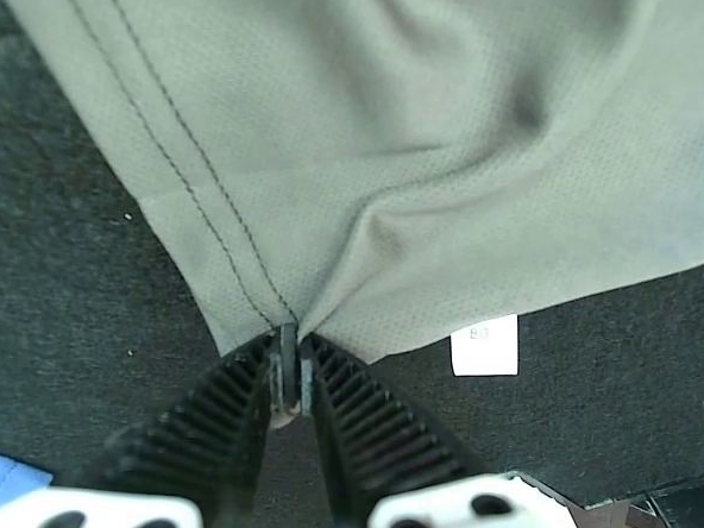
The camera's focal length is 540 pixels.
(1) Compare the surface at (184,470) with the surface at (580,199): which one is closer to the camera?
Options: the surface at (184,470) | the surface at (580,199)
Solution: the surface at (184,470)
(2) does the surface at (132,206) sit closer to the lens than the surface at (202,350) does
Options: Yes | No
Solution: Yes
(3) Give me the depth of the small white tag near (485,345).
Options: 348 millimetres | 711 millimetres | 170 millimetres
Solution: 170 millimetres
